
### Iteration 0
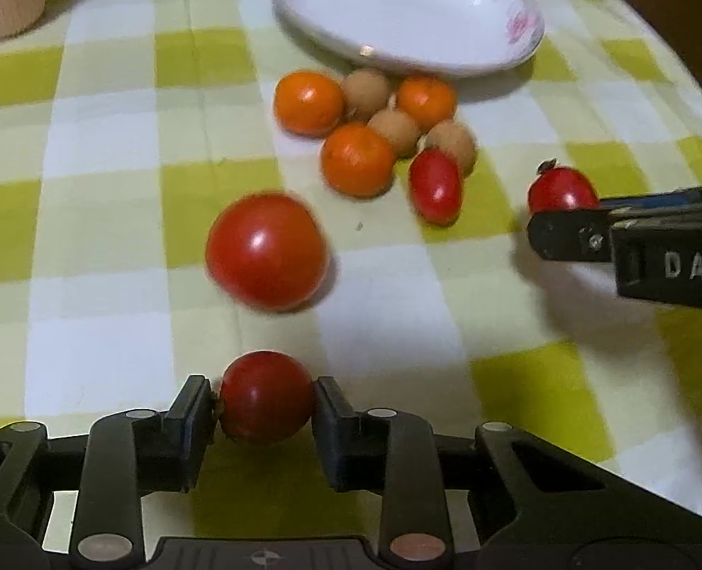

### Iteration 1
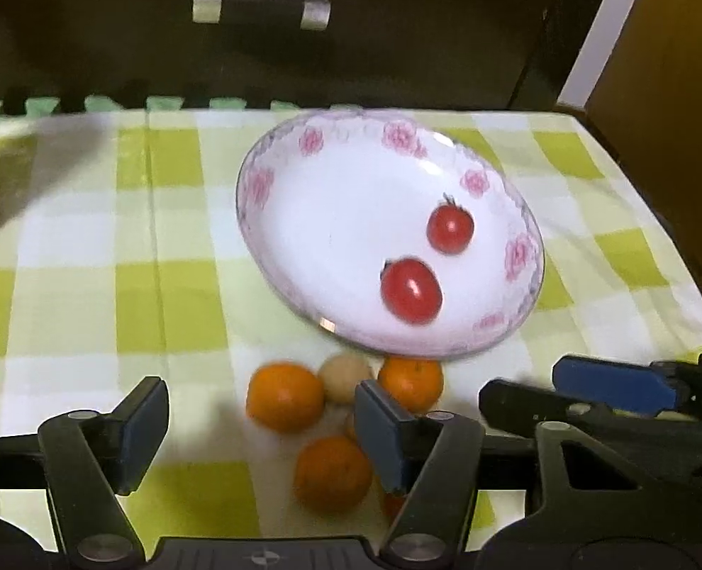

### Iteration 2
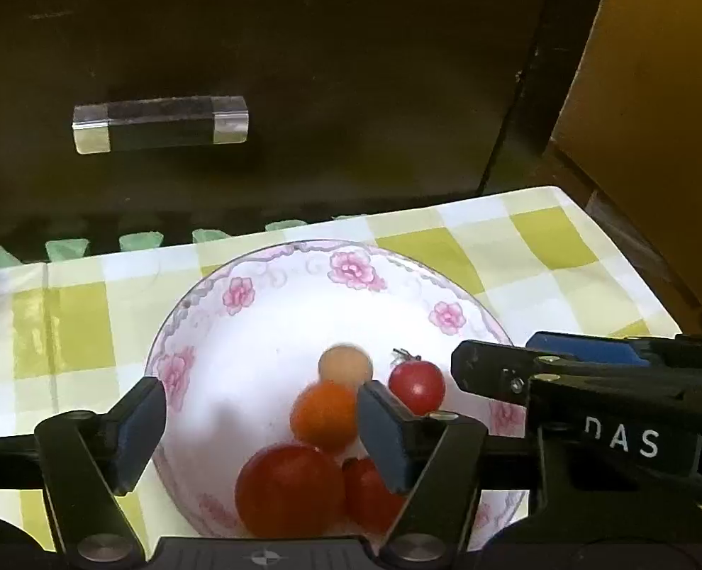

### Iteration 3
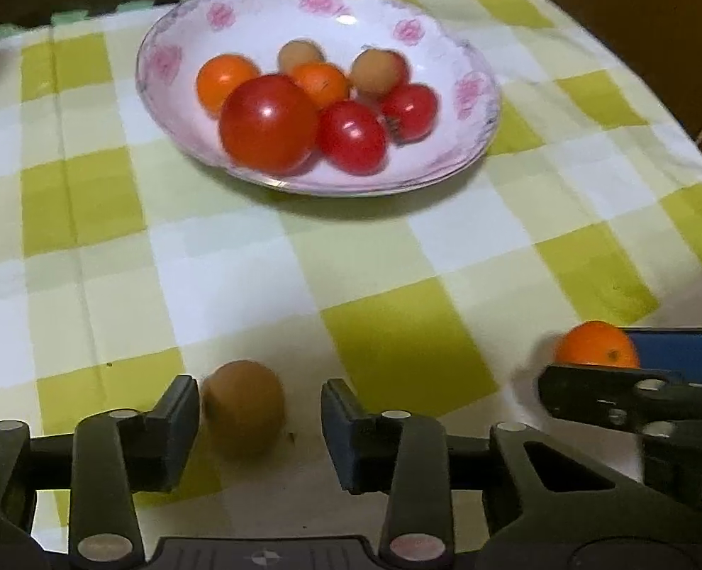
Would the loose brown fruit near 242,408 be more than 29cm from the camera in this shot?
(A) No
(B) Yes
A

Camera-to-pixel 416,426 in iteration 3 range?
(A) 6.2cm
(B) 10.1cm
B

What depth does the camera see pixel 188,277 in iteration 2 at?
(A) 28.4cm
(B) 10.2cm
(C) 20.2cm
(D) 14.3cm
A

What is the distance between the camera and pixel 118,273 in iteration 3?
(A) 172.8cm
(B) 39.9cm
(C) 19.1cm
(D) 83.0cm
C

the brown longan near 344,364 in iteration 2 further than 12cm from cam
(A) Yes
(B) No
A

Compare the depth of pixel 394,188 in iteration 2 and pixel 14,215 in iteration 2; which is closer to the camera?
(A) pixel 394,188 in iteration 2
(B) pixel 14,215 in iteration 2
B

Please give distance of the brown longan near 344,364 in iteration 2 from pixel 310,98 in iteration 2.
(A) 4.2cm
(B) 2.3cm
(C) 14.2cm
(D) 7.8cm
C

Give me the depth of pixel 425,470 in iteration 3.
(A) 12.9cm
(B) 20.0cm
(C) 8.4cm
C

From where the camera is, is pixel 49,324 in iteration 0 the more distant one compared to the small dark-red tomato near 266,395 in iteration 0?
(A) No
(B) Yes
B

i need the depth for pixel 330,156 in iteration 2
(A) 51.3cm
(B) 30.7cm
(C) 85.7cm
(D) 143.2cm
B

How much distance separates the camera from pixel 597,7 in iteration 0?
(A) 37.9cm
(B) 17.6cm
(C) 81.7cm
A

